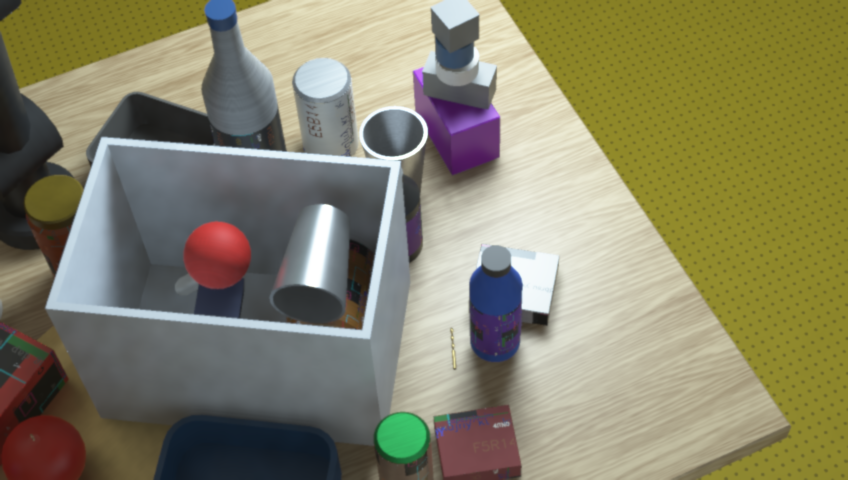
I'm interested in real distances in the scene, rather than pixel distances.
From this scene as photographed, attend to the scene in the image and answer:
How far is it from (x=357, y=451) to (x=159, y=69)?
58.5cm

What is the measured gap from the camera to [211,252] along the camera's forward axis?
1331 millimetres

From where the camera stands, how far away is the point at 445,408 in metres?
1.426

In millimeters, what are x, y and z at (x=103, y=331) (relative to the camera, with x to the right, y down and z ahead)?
(-298, 85, 1274)

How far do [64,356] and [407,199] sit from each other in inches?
16.02

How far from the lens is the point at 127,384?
4.461 ft

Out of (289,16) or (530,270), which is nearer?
(530,270)

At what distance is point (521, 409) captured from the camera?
1.422 m

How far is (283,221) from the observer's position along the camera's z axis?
4.696ft

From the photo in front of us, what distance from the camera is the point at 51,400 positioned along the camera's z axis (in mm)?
1445

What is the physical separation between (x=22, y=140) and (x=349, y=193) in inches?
14.12

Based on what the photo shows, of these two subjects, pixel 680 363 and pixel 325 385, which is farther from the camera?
pixel 680 363

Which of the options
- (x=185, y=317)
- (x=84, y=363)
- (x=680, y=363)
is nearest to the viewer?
(x=185, y=317)

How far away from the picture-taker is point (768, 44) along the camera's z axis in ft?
9.569

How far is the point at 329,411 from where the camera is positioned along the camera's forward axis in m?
1.352

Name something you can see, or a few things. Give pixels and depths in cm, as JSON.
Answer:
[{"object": "cup", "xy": [314, 267], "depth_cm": 129.2}]

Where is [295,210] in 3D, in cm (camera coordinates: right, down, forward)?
(-13.2, -3.0, 141.2)

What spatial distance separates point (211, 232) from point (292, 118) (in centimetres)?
34.5
